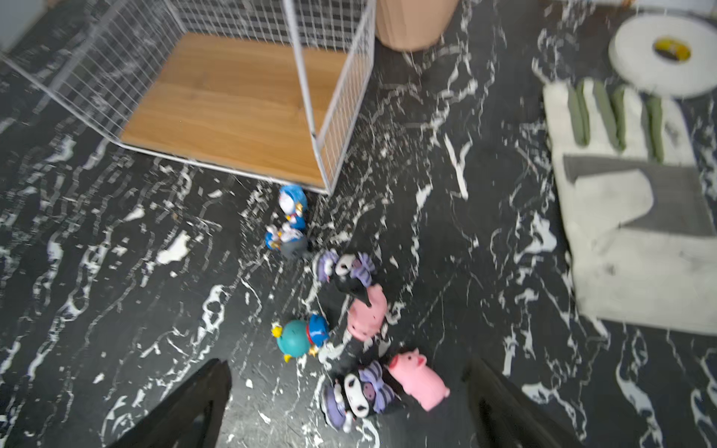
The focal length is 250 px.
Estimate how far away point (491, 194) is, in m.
0.279
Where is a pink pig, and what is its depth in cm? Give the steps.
Position in the image: (422, 383)
Edge pixels: (404, 389), (431, 369)
Size in the image = √((431 − 404)² + (389 − 369)²) = 34 px
Physical size ≈ 2.7 cm
Distance = focal length × physical size ÷ size in the image = 250 × 2.7 ÷ 34 = 19.9 cm
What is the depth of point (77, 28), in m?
0.425
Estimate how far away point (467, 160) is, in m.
0.294
